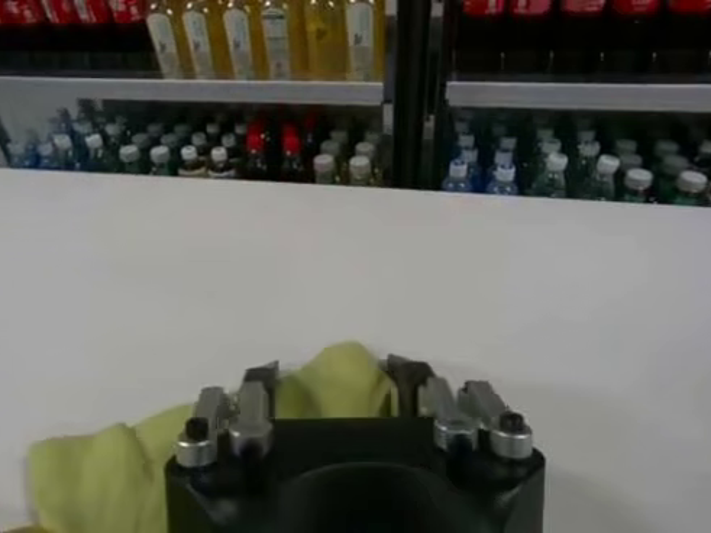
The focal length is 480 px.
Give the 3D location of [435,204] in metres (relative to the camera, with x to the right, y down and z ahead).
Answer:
(0.057, -0.045, 0.356)

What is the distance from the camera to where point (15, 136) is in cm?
102.3

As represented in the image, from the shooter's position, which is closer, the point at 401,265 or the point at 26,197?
the point at 401,265

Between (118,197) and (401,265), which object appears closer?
(401,265)

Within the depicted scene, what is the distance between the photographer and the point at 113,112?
43.30 inches

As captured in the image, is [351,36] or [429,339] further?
[351,36]

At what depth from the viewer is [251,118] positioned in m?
1.035

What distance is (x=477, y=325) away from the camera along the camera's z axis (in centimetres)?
26.0

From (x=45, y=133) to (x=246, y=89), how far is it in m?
0.532

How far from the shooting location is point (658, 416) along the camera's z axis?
0.216 meters

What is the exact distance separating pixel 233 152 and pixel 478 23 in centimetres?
51.3

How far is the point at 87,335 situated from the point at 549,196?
0.801 metres

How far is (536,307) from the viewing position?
270 mm

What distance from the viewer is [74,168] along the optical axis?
1.017 meters

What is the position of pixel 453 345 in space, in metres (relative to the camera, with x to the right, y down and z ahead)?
(0.050, 0.040, 0.249)

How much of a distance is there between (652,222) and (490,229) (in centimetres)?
10.9

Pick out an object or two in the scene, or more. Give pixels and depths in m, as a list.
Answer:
- shirt [106,465]: 0.198 m

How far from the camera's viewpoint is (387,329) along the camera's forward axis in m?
0.259
